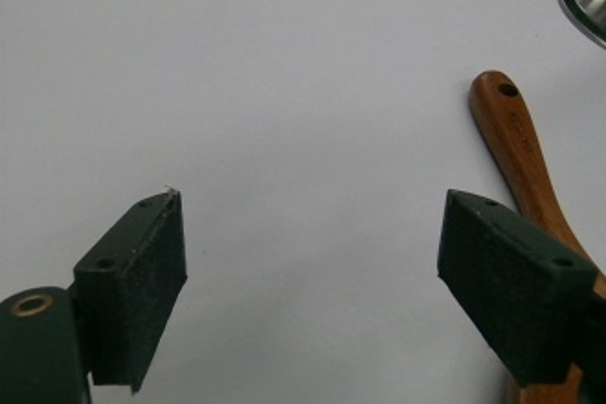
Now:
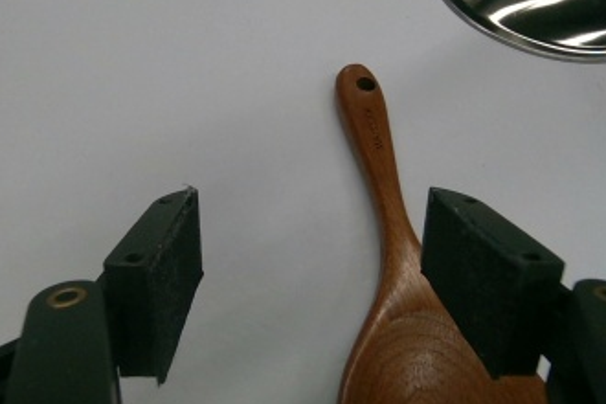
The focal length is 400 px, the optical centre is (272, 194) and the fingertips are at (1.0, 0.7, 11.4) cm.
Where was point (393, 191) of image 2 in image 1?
[549, 194]
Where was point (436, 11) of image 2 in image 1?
[563, 31]
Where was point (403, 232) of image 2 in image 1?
[565, 234]
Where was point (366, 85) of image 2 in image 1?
[508, 91]
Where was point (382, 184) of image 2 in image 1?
[536, 186]
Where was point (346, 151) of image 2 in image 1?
[486, 153]
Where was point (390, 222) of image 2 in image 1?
[549, 224]
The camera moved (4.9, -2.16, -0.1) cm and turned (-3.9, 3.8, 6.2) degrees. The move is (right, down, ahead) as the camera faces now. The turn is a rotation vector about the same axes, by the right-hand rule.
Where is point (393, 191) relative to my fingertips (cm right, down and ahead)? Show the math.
Match in image 1: (549, 194)
Lens distortion: small
With the camera's turn undone = (549, 194) rotated by (3.9, -3.8, -6.2) degrees = (510, 140)
Disparity in x = 510 − 393 = 117 px
Pixels from centre = 510 − 272 = 238 px
Depth = (focal length × move right − pixels from centre × move ahead) / disparity = (400 × 4.9 − 238 × (-0.1)) / 117 = (1960 − (-23.8)) / 117 = 1983.8 / 117 = 17.0 cm
Right of the camera = (x − centre x) × depth / focal length = (393 − 272) × 17.0 / 400 = 5.1 cm
Down from the camera = (y − centre y) × depth / focal length = (191 − 194) × 17.0 / 400 = -0.1 cm
Offset = (right, down, depth) − fingertips = (5.1, -0.1, 17.0) − (1.0, 0.7, 11.4) = (4.1, -0.8, 5.6) cm
Between the fingers? no
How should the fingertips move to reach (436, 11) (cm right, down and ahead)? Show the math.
Match in image 1: (563, 31)
Lens distortion: small
With the camera's turn undone = (563, 31) rotated by (3.9, -3.8, -6.2) degrees = (513, -23)
Disparity in x = 513 − 436 = 77 px
Pixels from centre = 513 − 272 = 241 px
Depth = (focal length × move right − pixels from centre × move ahead) / disparity = (400 × 4.9 − 241 × (-0.1)) / 77 = (1960 − (-24.1)) / 77 = 1984.1 / 77 = 25.8 cm
Right of the camera ≈ 10.6 cm
Down from the camera ≈ -11.9 cm
Offset = (right, down, depth) − fingertips = (10.6, -11.9, 25.8) − (1.0, 0.7, 11.4) = (9.6, -12.6, 14.4) cm
Between the fingers? no
